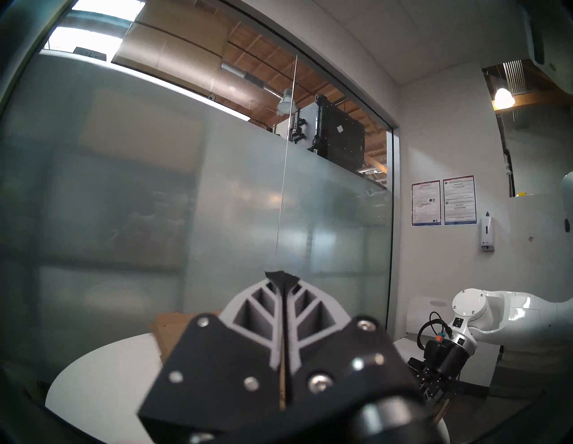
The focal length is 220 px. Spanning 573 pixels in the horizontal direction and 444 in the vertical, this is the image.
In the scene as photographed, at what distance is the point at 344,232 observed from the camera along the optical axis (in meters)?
1.536

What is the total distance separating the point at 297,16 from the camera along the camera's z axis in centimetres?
129.8

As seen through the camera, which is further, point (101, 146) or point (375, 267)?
point (375, 267)

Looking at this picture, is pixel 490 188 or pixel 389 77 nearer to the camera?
pixel 490 188

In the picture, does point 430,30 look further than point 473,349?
Yes

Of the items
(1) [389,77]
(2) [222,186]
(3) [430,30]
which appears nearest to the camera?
(2) [222,186]

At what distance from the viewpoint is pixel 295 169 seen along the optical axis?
1283 millimetres

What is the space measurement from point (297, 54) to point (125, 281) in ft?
5.648

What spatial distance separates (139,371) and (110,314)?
0.390 metres

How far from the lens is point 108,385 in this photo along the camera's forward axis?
36.3cm

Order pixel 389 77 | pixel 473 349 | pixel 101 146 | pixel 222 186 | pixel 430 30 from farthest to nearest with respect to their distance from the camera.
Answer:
pixel 389 77
pixel 430 30
pixel 222 186
pixel 101 146
pixel 473 349

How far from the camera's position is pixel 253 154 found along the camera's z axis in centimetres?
111.9

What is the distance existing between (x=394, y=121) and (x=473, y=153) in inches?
31.56

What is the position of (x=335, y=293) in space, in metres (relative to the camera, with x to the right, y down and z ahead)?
(0.348, 0.497, 1.458)

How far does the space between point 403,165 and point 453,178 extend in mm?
493

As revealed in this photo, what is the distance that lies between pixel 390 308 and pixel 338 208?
110.1 cm

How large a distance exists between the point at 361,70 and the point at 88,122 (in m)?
1.990

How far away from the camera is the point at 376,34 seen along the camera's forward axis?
63.38 inches

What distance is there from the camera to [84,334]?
641 millimetres

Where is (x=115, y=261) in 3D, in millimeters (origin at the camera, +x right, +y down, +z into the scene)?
(-636, 151, 739)

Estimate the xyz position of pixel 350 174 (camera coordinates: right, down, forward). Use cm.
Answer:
(49.6, -35.0, 161.0)

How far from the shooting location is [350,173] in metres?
1.610

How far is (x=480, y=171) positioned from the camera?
152.0 cm
